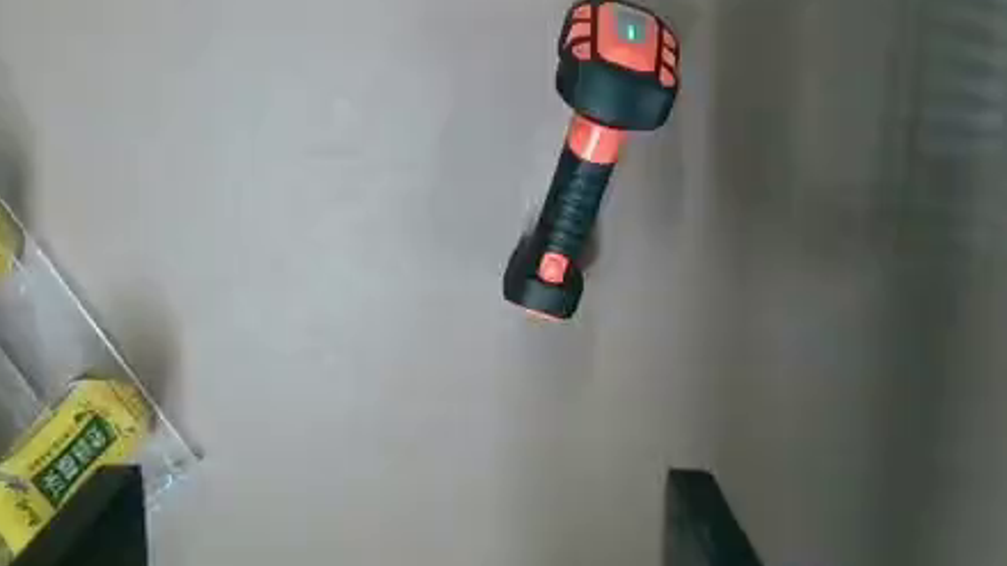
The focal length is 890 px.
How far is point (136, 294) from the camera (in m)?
0.630
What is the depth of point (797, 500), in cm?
63.5
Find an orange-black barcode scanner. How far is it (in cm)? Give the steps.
Pixel: (619, 49)
Opposite edges: (560, 318), (632, 5)
Size in the image = √((632 - 560)² + (318 - 5)²) = 321 px
Physical size ≈ 19.6 cm
Depth = focal length · physical size / size in the image = 890 · 19.6 / 321 = 54.3 cm
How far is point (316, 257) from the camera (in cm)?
61.7
